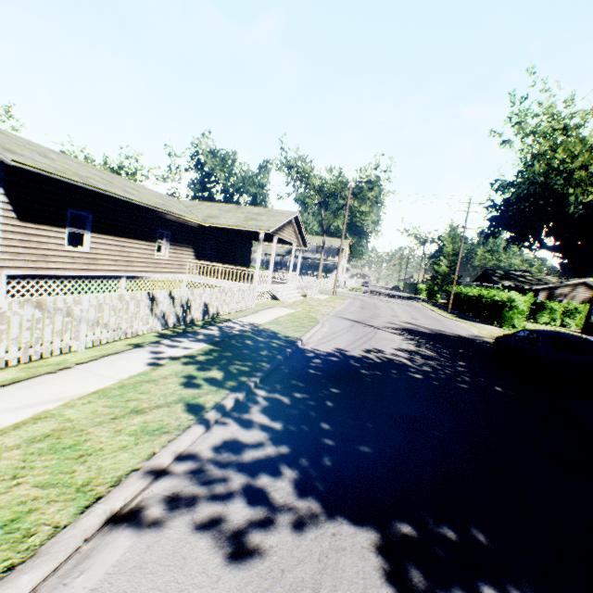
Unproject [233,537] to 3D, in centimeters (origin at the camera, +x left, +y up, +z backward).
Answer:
(60, -228, -280)

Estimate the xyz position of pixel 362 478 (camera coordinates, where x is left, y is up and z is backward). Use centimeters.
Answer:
(-87, -238, -388)

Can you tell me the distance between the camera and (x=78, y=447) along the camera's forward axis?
3551 mm

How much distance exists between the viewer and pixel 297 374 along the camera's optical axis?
7.32 m

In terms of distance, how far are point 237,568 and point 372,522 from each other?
58.5 inches

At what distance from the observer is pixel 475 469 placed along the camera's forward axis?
4.44 m

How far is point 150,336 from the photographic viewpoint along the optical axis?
861 centimetres

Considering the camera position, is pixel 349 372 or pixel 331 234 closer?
pixel 349 372

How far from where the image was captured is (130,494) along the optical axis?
304 centimetres

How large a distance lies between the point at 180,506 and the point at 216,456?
862 millimetres

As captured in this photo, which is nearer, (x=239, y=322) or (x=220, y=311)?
(x=239, y=322)

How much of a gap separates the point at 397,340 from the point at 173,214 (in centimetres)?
1291

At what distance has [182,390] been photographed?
5367mm

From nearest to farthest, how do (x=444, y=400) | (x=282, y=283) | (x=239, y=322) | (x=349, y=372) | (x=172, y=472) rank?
(x=172, y=472) → (x=444, y=400) → (x=349, y=372) → (x=239, y=322) → (x=282, y=283)

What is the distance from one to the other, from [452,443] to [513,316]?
23475mm

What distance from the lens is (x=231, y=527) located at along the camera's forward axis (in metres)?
2.91

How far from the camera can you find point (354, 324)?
15.8 metres

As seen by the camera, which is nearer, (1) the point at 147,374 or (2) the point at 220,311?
(1) the point at 147,374

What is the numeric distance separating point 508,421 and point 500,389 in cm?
244

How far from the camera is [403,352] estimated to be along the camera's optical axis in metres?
11.2

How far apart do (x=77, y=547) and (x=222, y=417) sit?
2.48m

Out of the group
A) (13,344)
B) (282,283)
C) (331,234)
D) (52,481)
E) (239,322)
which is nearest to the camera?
(52,481)

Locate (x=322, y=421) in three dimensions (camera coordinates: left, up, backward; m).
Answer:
(-0.47, -2.20, -5.23)
